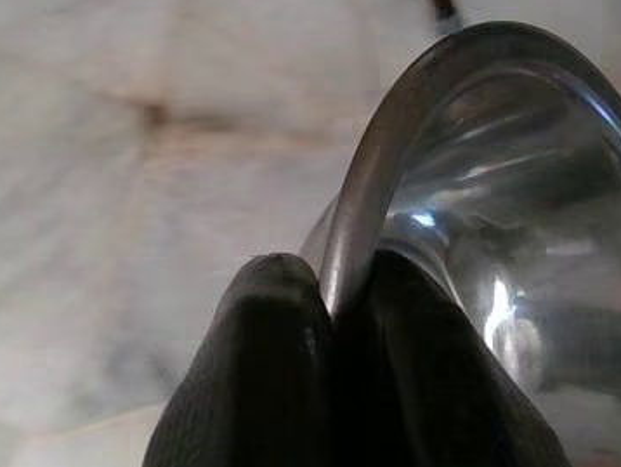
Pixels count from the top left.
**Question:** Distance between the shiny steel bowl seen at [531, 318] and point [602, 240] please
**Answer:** Somewhere around 2.4 cm.

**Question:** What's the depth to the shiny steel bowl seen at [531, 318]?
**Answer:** The shiny steel bowl seen at [531, 318] sits about 16.6 cm away.

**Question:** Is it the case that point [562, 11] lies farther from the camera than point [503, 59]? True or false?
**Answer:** true

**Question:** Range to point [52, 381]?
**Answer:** Point [52, 381] sits about 63.0 cm away.

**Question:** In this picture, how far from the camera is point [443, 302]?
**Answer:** I'd say 7.8 cm.

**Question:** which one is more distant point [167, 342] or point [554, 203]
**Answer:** Farther: point [167, 342]

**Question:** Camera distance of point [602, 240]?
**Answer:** Maybe 16.5 cm.

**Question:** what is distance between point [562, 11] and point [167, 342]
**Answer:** approx 54.2 cm

